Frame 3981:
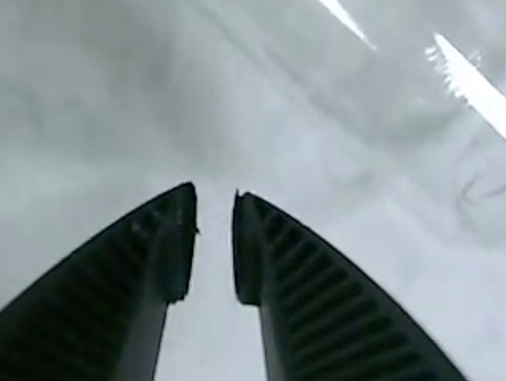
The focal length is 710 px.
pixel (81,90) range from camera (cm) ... 13.8
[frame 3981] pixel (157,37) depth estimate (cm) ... 13.4
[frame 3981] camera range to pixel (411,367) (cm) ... 9.2
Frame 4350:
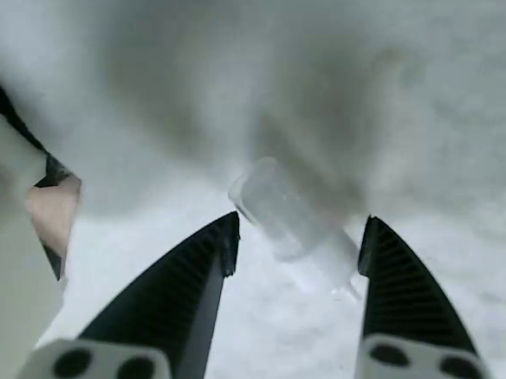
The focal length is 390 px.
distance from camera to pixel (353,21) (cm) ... 11.0
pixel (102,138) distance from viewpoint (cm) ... 14.3
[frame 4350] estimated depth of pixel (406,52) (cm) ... 11.1
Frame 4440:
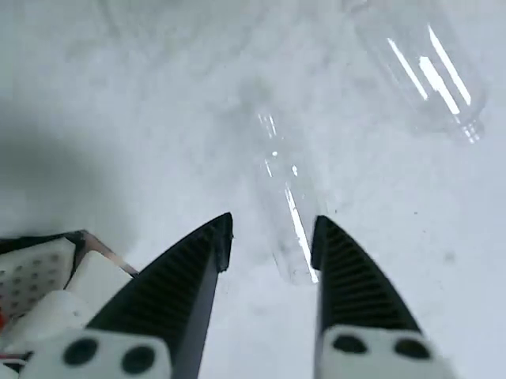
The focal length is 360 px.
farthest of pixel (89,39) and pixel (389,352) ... pixel (89,39)
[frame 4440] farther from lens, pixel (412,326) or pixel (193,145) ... pixel (193,145)
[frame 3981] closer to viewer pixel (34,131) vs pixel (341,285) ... pixel (341,285)
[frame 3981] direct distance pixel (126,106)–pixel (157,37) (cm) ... 1.5
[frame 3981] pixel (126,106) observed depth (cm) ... 14.0
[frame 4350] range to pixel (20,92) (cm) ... 13.7
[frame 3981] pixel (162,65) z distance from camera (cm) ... 13.6
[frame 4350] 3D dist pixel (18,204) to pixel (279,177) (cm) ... 8.7
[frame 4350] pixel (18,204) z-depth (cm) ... 13.3
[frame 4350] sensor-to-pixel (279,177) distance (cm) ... 13.0
